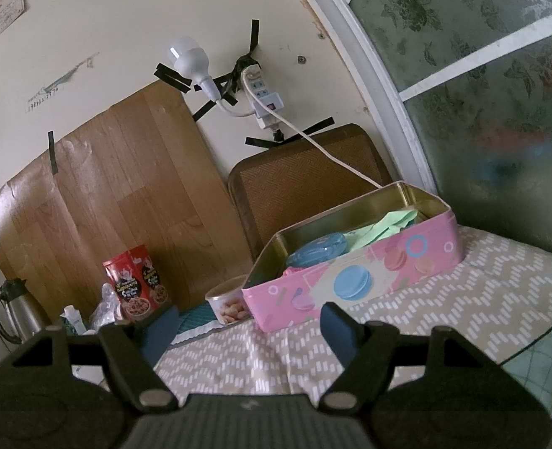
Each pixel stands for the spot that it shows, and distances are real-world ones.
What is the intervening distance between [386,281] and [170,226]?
522mm

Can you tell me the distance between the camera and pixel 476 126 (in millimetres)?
442

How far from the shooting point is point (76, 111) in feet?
2.151

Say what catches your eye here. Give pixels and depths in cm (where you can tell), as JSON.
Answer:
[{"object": "blue soft pouch", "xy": [317, 252], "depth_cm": 50.4}, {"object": "red snack box", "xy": [137, 288], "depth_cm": 60.2}, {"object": "pink tin box", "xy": [361, 284], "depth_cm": 35.4}, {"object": "green cloth", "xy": [384, 229]}, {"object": "round nut tin", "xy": [227, 307], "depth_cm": 47.1}]

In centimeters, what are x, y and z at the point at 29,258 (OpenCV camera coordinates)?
(-69.1, 9.3, 67.7)

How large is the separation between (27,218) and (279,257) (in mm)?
696

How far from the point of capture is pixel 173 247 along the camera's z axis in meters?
0.712

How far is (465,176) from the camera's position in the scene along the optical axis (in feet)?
1.783

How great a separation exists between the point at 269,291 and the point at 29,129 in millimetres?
805

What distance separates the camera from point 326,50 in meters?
0.691

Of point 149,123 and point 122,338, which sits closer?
point 122,338

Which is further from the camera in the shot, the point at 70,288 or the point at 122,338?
the point at 70,288

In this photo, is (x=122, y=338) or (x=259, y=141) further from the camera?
(x=259, y=141)

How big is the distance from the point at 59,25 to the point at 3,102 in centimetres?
29.0

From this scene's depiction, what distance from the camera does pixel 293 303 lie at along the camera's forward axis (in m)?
0.376

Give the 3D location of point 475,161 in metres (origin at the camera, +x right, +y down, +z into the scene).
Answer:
(0.374, -0.119, 0.491)

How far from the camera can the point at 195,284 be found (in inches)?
28.57

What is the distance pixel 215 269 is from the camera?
72.5cm
